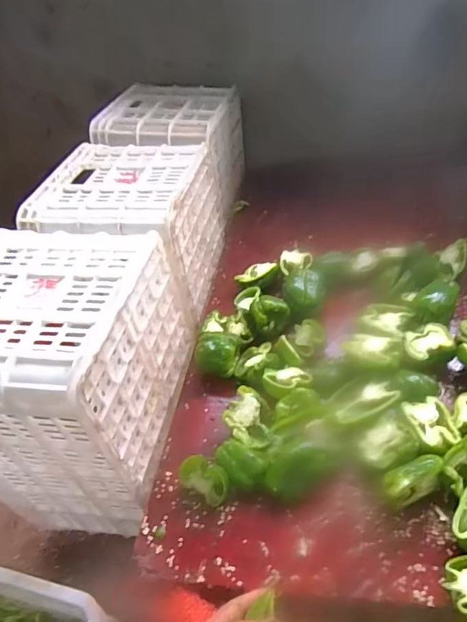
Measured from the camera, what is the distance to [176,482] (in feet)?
2.116

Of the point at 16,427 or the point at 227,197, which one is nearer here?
the point at 16,427

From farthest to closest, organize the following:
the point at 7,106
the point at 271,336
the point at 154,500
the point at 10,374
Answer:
the point at 7,106
the point at 271,336
the point at 154,500
the point at 10,374

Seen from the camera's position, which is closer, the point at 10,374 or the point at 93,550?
the point at 10,374

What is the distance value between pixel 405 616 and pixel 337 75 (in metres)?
1.325

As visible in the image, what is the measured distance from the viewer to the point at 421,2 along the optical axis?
1.147 m

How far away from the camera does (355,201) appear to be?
3.854 ft

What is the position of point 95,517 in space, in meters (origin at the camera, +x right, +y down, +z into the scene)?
(-0.250, 0.377, 0.776)

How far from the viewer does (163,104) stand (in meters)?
1.175

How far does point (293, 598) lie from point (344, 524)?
11.4cm

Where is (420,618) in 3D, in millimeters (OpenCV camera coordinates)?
(222, 366, 465)

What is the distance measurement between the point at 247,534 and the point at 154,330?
13.83 inches

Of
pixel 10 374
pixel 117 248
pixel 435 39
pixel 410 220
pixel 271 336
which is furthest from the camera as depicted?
pixel 435 39

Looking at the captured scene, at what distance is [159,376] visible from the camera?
0.747m

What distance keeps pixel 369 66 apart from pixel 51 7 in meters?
0.871

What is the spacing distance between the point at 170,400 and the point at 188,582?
1.056 feet

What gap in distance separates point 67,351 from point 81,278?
0.471 feet

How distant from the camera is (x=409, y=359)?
71.2cm

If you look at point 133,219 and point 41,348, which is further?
point 133,219

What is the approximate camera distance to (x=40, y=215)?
843 millimetres

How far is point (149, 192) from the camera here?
0.870 metres

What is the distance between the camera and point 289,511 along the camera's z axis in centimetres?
57.9

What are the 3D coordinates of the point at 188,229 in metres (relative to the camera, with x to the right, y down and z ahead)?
(-0.084, -0.154, 0.885)
